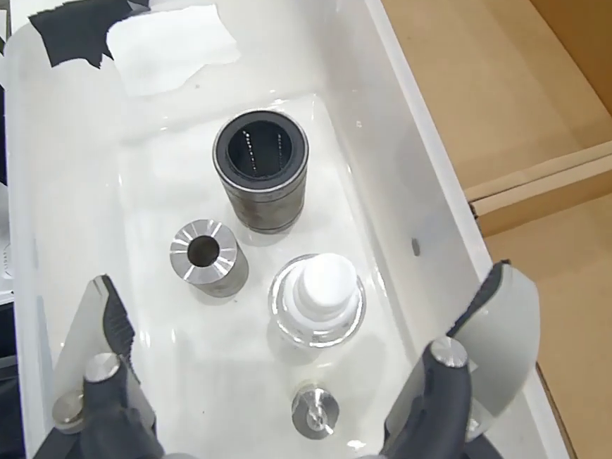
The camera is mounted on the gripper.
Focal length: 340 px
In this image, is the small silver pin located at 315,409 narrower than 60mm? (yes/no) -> Yes.
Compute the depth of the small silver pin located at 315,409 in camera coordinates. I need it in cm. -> Approximately 17cm.
